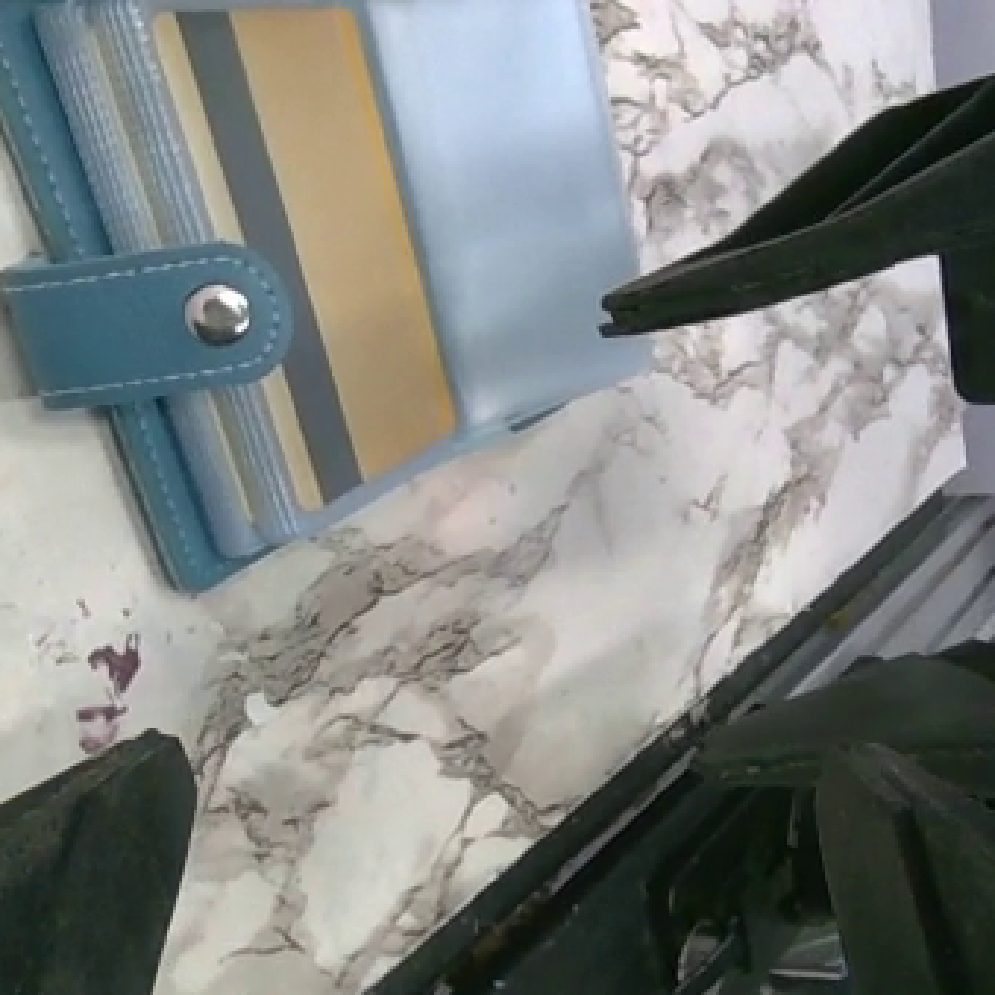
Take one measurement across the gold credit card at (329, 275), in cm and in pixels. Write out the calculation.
Real span: about 8.6 cm
Endpoints: (248, 7), (388, 471)
Apparent span = sqrt((388 - 248)^2 + (471 - 7)^2) = 485 px
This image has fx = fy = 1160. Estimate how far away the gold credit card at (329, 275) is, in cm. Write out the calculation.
Depth = focal length * real span / apparent span = 1160 * 8.6 / 485 = 20.6 cm
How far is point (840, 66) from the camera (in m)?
0.46
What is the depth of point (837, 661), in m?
0.47
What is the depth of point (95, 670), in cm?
19.9
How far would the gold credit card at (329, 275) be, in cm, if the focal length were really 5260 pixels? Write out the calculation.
Depth = focal length * real span / apparent span = 5260 * 8.6 / 485 = 93.3 cm
